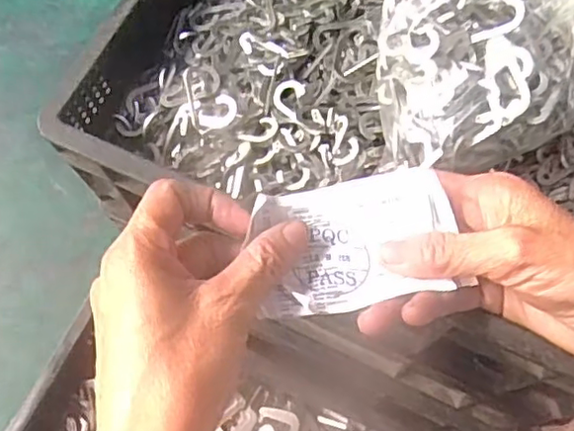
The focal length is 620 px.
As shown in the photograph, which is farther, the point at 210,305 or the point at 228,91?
the point at 228,91

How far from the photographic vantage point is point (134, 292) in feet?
0.757

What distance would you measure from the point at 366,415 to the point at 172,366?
0.323m

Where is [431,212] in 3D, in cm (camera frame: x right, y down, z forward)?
(6.6, -0.2, 28.7)

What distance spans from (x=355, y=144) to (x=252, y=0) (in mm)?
123

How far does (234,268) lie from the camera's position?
25.0 centimetres

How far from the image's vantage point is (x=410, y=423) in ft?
1.610

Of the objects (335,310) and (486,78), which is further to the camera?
(486,78)

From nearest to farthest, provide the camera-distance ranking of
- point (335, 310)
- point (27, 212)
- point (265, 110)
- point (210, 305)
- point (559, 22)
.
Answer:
point (210, 305), point (335, 310), point (559, 22), point (265, 110), point (27, 212)

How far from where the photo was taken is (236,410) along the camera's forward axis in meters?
0.505

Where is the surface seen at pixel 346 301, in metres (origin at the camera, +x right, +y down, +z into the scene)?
(0.025, 0.037, 0.266)

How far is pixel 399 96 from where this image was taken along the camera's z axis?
0.323 meters

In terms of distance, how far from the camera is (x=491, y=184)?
28.3 centimetres

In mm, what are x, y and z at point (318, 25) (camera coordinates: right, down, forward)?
(19, -117, 383)

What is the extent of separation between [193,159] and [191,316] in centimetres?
15.5

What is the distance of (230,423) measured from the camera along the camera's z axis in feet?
1.645

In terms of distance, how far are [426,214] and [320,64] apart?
0.135 m

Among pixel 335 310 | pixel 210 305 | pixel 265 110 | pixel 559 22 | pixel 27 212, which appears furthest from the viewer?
pixel 27 212

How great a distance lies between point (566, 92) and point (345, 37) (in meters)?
0.132

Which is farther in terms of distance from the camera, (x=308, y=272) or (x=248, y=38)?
(x=248, y=38)

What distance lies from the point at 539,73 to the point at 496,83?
0.022 m

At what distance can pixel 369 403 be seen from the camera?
50.3 cm

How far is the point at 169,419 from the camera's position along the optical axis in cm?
21.0
